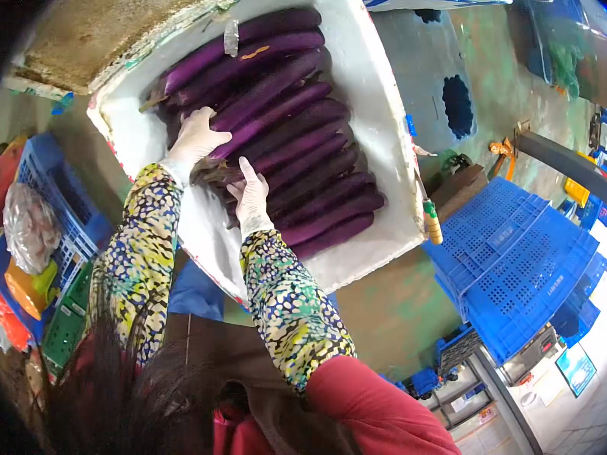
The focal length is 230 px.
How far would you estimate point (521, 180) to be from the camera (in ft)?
3.619

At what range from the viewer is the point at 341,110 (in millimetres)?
514

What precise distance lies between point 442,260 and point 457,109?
0.583m

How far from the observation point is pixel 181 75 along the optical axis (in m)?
0.307

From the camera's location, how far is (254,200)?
41.4 cm

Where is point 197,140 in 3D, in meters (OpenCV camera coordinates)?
(-0.167, -0.135, 0.320)

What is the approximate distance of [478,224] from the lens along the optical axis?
0.735 metres

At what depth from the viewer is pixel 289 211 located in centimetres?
56.8

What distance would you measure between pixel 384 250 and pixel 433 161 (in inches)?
25.50

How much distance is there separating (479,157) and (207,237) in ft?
4.143

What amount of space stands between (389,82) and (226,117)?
284 millimetres

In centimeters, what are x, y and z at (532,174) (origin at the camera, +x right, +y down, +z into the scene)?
(169.3, -41.3, 106.1)

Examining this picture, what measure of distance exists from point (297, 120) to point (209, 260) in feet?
1.084

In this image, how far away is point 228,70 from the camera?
0.329 metres

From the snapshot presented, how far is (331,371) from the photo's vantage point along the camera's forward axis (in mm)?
219

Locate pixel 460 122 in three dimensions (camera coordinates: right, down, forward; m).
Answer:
(0.583, -0.407, 0.669)

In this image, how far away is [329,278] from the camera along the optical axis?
0.522 meters
